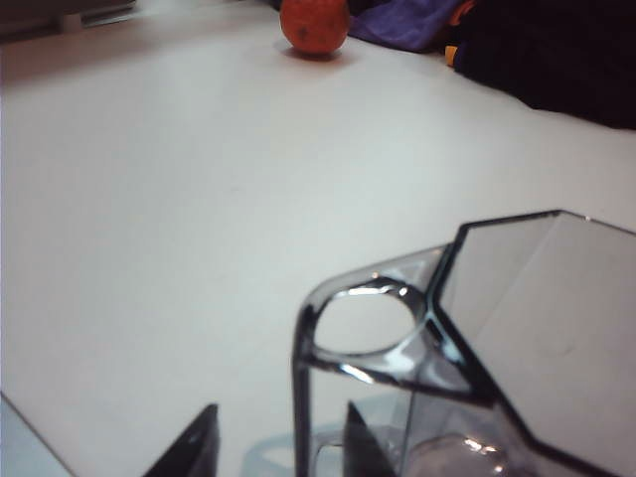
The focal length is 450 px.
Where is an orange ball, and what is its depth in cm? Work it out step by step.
Position in the image: (314, 25)
Edge pixels: (281, 27), (348, 27)
Size in the image = 348 - 281 = 67 px
True size ≈ 7.3 cm
Distance = focal length × true size / size in the image = 450 × 7.3 / 67 = 49.0 cm
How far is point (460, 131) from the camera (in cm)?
40.4
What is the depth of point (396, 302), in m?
0.233
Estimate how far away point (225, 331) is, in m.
0.207
